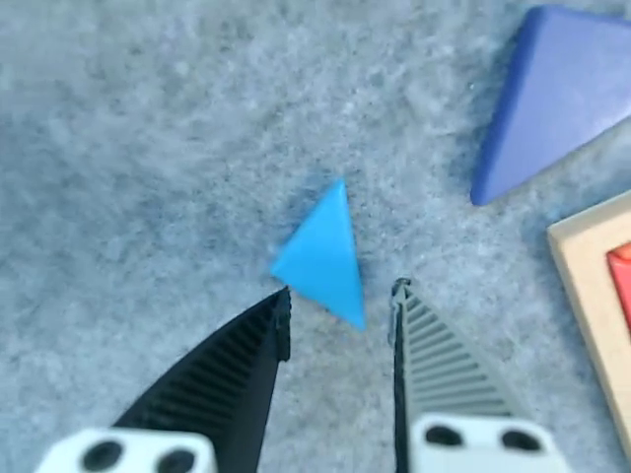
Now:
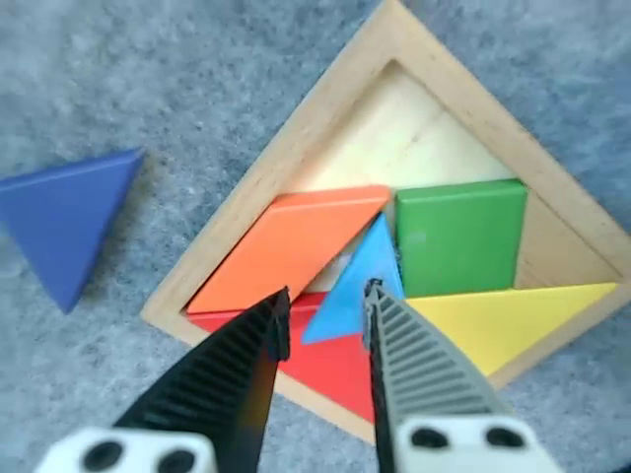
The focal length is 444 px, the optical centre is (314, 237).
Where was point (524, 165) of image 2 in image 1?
out of view
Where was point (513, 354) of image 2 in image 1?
out of view
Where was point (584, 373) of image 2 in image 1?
out of view
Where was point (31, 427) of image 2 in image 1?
hidden
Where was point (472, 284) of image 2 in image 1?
out of view
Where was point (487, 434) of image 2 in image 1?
on the gripper
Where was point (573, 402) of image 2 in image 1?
out of view
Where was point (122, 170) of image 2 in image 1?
out of view
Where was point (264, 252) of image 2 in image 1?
out of view
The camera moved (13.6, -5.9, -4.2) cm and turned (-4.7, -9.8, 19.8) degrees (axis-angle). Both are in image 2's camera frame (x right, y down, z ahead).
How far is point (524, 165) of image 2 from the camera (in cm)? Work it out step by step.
Match in image 1: out of view, so can't triangulate
Depth ≈ 12.0 cm
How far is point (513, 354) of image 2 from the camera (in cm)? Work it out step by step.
Match in image 1: out of view, so can't triangulate
Depth ≈ 15.3 cm
